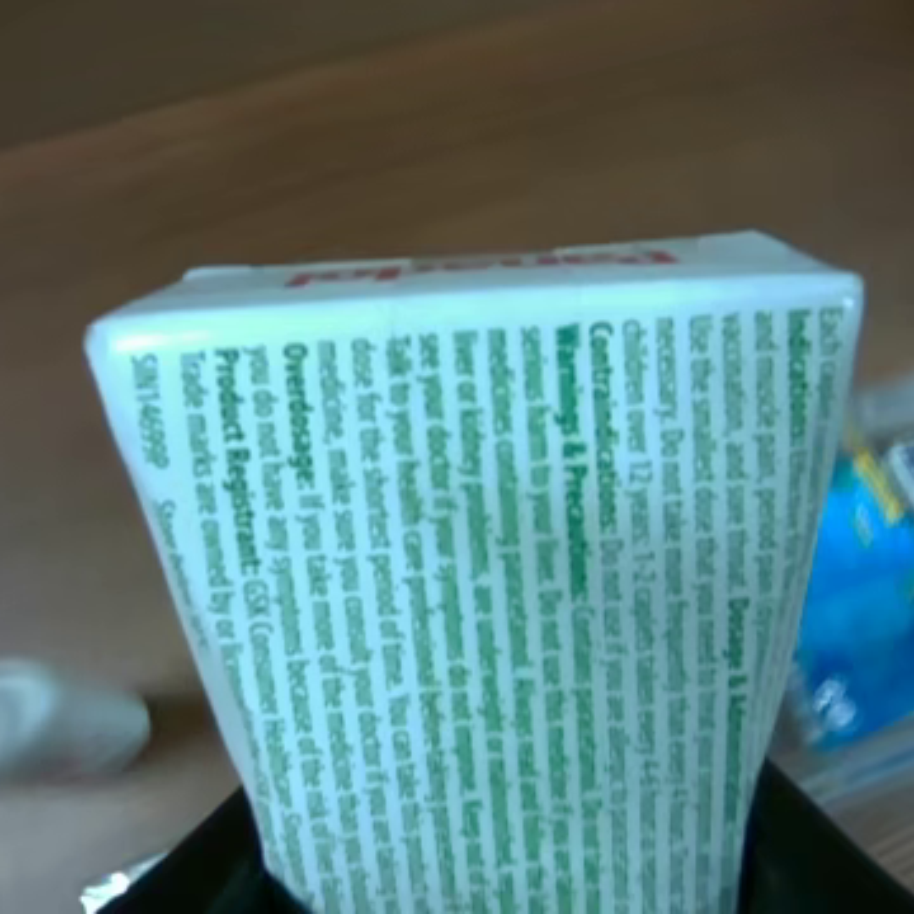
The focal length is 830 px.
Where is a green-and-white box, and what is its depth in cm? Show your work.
Location: (481, 455)
Opposite edges: (168, 572), (806, 572)
Apparent span = 806 - 168 = 638 px
True span ~ 4.6 cm
Distance from the camera = focal length * true span / apparent span = 830 * 4.6 / 638 = 6.0 cm
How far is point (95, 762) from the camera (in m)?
0.328
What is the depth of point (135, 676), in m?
0.362
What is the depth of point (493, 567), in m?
0.059
